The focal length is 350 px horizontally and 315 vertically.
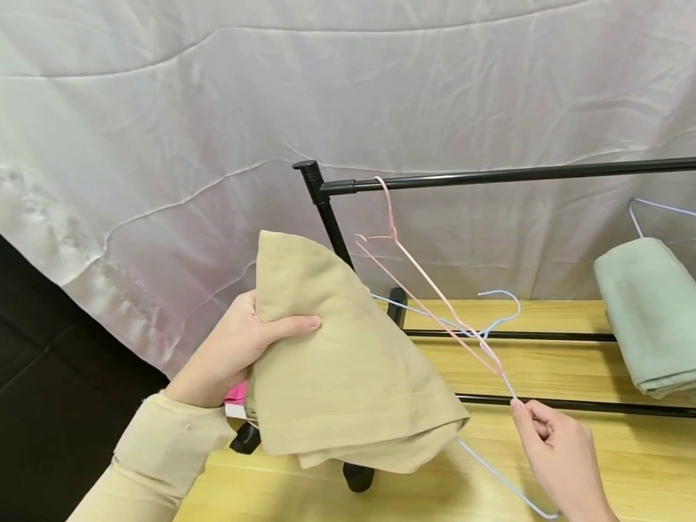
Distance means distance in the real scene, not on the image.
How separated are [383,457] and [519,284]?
541mm

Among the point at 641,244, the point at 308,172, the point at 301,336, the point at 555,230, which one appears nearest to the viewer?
the point at 301,336

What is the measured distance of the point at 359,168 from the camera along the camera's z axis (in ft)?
2.084

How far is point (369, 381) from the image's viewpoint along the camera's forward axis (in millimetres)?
350

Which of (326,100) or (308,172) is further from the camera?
(326,100)

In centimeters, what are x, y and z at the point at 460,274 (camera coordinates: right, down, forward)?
(25.7, 3.5, 75.9)

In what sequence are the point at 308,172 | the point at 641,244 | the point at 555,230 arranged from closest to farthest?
the point at 308,172, the point at 641,244, the point at 555,230

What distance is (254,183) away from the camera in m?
0.733

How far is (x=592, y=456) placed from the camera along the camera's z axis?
339 mm

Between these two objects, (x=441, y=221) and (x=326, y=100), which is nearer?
(x=326, y=100)

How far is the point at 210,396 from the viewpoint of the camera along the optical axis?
0.348m

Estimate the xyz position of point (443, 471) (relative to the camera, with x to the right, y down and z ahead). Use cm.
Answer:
(14.1, 34.1, 49.6)

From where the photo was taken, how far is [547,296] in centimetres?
75.3

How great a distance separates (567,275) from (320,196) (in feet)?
1.882

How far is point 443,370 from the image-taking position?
0.736 m

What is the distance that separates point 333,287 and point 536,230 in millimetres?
469

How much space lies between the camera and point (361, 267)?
78.2 cm

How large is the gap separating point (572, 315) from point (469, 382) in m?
0.277

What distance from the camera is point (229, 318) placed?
35.6 cm

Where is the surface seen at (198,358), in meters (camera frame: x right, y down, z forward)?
(-0.137, 0.100, 0.340)

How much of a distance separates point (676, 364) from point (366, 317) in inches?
15.22

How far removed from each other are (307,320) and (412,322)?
0.500 m
